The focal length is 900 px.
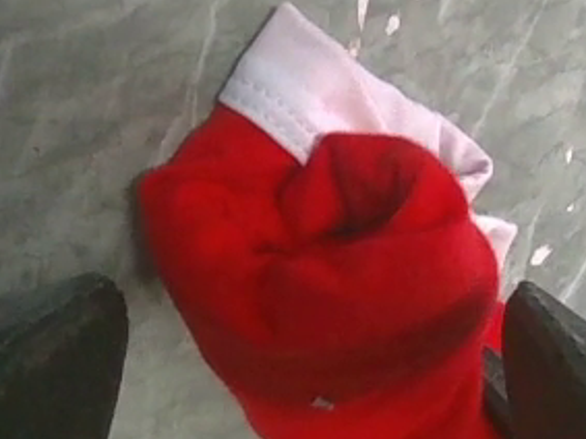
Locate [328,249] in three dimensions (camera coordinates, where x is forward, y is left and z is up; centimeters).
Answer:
(14.0, -0.6, -0.5)

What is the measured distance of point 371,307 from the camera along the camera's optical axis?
13.5cm

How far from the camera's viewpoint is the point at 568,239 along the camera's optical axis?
0.25m

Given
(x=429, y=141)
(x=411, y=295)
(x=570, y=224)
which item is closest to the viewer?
(x=411, y=295)

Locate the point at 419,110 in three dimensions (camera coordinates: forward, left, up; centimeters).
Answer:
(18.0, -2.6, 2.2)

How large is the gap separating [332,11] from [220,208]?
0.142ft

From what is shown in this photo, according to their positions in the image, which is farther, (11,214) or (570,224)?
(570,224)

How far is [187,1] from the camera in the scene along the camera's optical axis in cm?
14.1

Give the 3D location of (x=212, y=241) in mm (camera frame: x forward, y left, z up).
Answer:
(142, 12, -3)

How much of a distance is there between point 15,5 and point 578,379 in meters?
0.09

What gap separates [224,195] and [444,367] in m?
0.04

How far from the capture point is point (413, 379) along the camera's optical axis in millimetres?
143

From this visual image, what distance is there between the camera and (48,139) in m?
0.14

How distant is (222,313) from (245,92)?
0.124 feet

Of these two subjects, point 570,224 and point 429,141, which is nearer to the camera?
point 429,141

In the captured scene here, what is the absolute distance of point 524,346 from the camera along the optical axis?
0.420 feet

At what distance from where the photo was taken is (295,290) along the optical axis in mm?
137

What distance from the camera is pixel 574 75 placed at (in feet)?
0.71

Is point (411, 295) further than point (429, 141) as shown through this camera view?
No

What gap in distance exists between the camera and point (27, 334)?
0.381 feet

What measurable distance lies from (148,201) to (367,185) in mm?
36

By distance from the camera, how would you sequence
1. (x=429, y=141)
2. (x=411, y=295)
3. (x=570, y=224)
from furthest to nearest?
(x=570, y=224) → (x=429, y=141) → (x=411, y=295)

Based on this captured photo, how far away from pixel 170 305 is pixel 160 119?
3.6 centimetres
